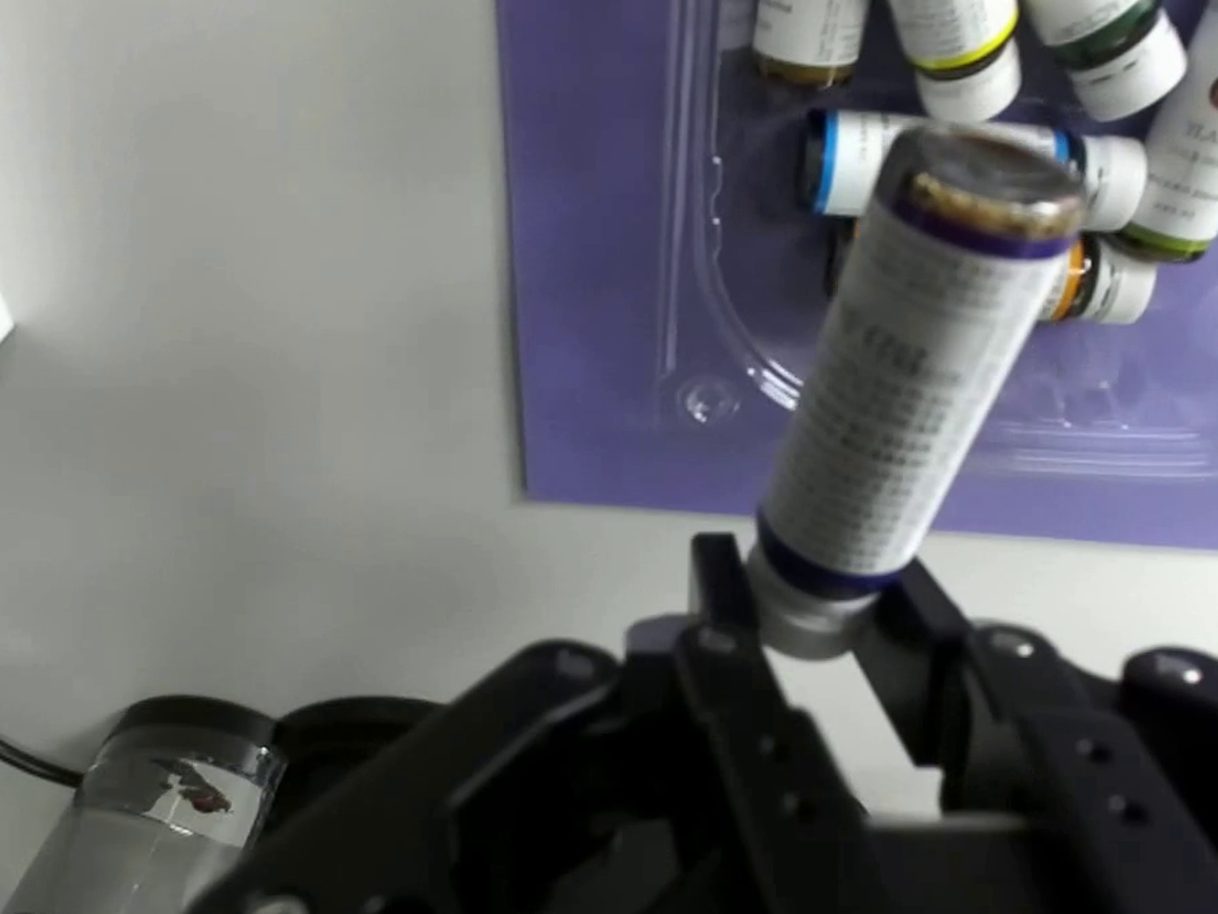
### 5.6 centimetres: is the bottle wider than that? (yes/no)
no

### Which of the bowl and the bottle is at the greater distance from the camera?
the bowl

### What is the true length of the bottle, not its size in pixels?
8.1 centimetres

### How far are the bottle near (907, 406) and the bowl near (1217, 386) from each other?
20.6 centimetres

### Report the depth value at the mat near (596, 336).
29.3 centimetres

